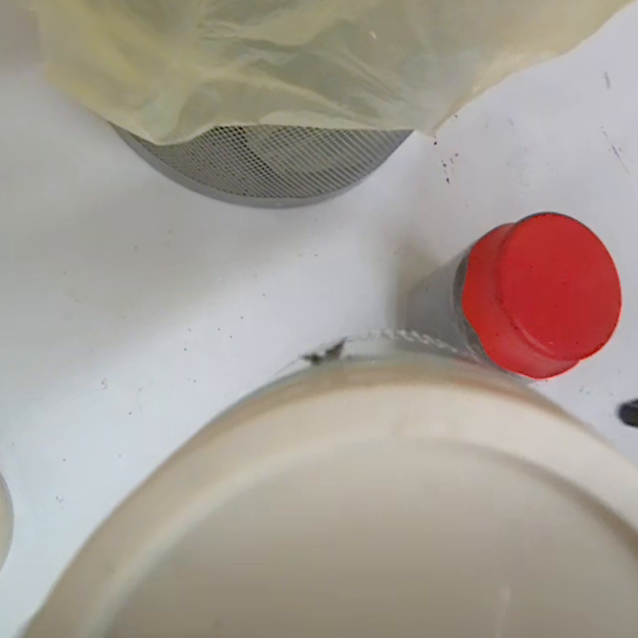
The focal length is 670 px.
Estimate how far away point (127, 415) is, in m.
0.343
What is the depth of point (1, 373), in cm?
33.0
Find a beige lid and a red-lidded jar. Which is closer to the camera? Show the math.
Beige lid: at (394, 630), depth ≈ 7.1 cm
Red-lidded jar: at (520, 301), depth ≈ 29.0 cm
Comparison: 7.1 < 29.0
Closer: beige lid
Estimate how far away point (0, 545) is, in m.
0.302
